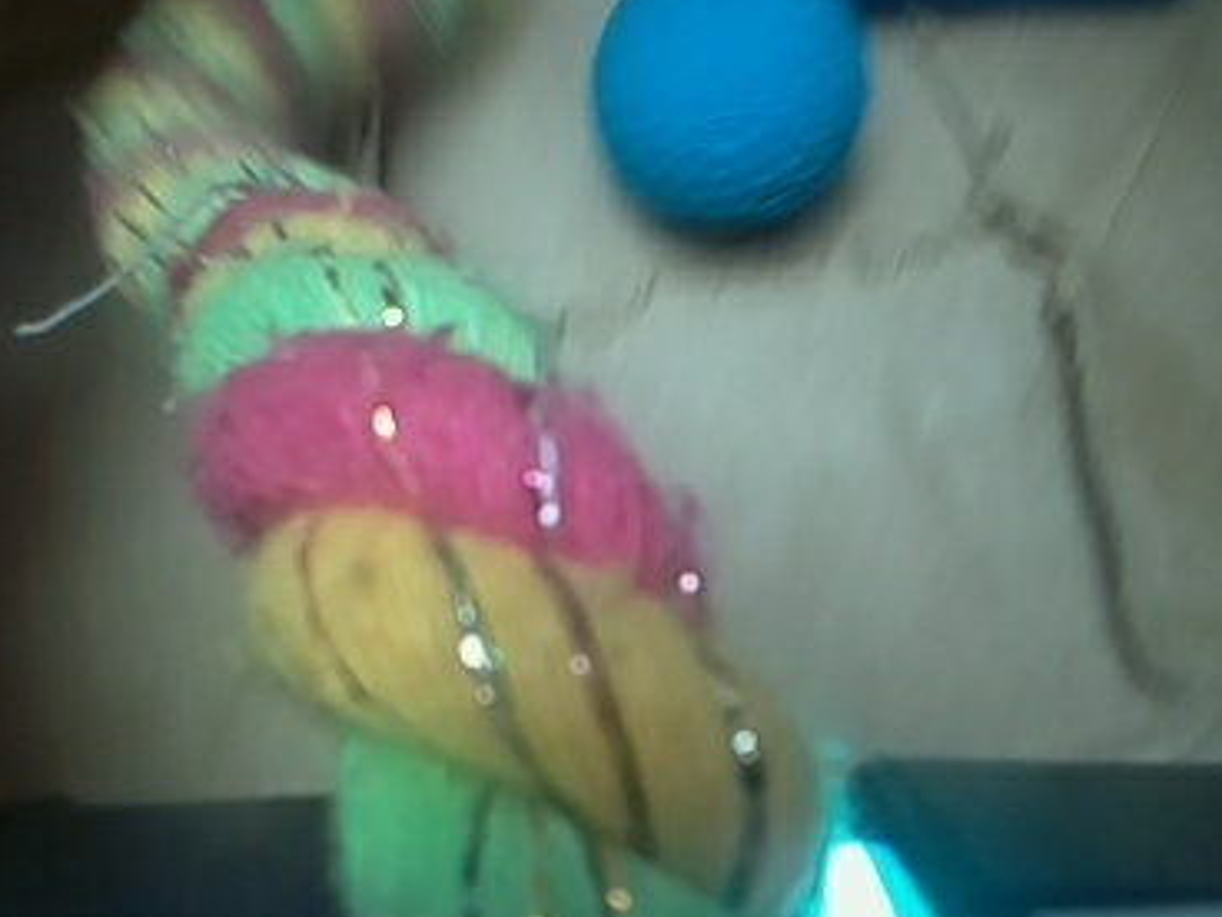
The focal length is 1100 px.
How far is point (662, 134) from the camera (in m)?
0.163
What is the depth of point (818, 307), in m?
0.182
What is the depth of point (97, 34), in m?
0.183
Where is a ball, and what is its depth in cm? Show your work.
Position in the image: (732, 61)
Edges: (596, 89), (865, 89)
Apparent size = 865 − 596 = 269 px
Actual size ≈ 4.1 cm
Distance = focal length × actual size / apparent size = 1100 × 4.1 / 269 = 16.8 cm
